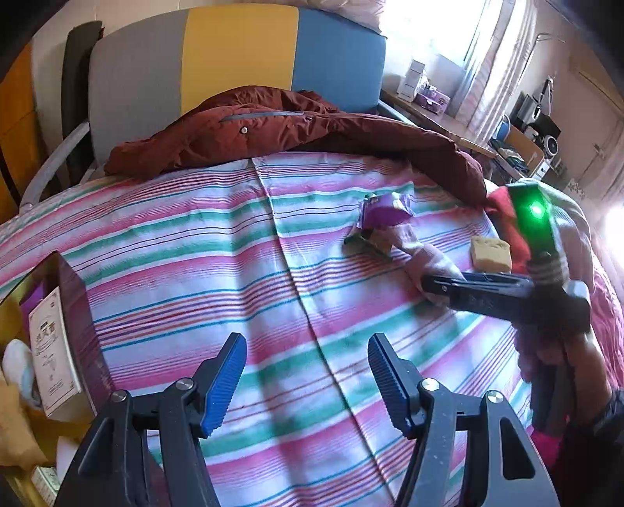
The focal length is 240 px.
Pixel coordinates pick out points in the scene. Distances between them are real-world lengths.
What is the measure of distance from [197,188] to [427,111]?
1.185m

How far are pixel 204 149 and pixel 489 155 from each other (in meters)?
1.318

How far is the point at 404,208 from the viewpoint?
23.5cm

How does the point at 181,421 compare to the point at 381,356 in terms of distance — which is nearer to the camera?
the point at 181,421

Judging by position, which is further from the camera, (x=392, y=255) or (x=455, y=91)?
(x=455, y=91)

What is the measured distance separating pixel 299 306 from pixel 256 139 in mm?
245

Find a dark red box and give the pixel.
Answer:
(74, 312)

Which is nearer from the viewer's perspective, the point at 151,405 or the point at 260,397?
the point at 151,405

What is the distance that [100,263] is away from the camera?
0.189m

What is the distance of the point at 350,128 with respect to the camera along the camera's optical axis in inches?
13.77

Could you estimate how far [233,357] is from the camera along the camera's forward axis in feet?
0.332

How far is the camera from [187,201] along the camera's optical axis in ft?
0.842

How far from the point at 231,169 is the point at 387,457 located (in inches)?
14.81

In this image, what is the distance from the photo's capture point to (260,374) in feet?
0.581

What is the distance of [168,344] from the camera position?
16.7cm

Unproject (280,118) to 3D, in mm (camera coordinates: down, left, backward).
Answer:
(-235, 40, -310)

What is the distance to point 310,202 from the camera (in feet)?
0.950

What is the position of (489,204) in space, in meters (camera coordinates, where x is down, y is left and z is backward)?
(-0.146, -0.393, -0.390)
